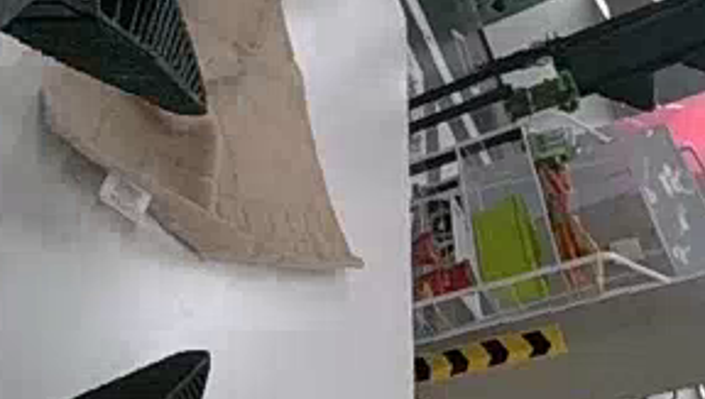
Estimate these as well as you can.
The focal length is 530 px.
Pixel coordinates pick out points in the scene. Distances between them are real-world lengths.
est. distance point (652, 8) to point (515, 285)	1.33 m
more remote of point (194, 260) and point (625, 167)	point (625, 167)
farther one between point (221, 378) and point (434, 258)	point (434, 258)
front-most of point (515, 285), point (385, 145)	point (385, 145)
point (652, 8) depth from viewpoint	2.11 m
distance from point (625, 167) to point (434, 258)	1.15 m
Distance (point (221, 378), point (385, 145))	0.49 m
